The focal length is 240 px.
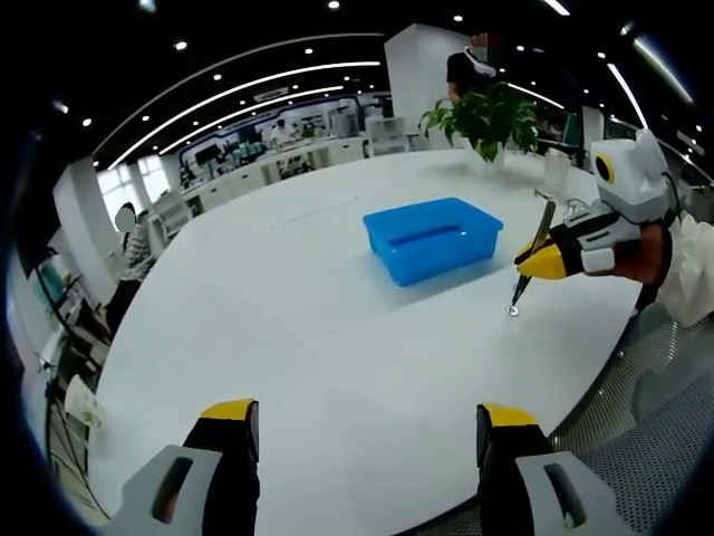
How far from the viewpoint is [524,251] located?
19.3 cm

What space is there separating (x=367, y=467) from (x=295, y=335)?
0.515 feet

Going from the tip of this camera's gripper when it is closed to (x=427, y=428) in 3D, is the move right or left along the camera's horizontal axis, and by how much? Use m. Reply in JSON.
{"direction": "right", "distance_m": 0.041}

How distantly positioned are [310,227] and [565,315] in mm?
457

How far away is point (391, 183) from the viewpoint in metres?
0.618

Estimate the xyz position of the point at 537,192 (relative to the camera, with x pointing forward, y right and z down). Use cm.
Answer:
(45.2, 42.3, -24.8)

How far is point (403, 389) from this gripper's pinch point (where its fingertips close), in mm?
78

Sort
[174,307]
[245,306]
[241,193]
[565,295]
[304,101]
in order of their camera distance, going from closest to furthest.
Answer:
[565,295] < [245,306] < [174,307] < [241,193] < [304,101]

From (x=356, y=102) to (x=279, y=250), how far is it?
19.668 ft

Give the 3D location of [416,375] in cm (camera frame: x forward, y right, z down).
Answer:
(19.3, 4.0, 7.4)

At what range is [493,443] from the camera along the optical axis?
0.064 m

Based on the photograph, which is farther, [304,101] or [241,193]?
[304,101]

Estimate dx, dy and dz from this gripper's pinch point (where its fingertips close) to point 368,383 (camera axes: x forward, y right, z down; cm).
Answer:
(7.8, -0.5, 2.3)

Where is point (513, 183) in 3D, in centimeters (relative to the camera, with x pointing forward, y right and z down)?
(56.5, 43.3, -32.2)

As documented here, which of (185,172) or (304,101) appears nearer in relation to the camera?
(185,172)

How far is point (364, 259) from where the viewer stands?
1.108ft

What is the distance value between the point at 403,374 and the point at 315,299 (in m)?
0.147

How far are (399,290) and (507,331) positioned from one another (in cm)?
13.1

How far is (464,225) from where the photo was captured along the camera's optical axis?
35.1 centimetres

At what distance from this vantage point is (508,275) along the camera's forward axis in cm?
27.1

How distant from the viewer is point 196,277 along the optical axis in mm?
387

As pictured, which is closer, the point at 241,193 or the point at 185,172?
the point at 241,193

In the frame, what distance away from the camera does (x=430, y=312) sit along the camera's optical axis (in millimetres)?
246

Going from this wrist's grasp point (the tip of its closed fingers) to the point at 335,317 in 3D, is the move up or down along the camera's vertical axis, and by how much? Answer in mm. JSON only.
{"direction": "up", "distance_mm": 28}

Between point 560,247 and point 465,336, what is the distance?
0.125 meters

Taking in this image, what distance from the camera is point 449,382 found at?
0.598 feet

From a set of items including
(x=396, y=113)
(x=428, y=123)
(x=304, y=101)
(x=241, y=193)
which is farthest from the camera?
(x=304, y=101)
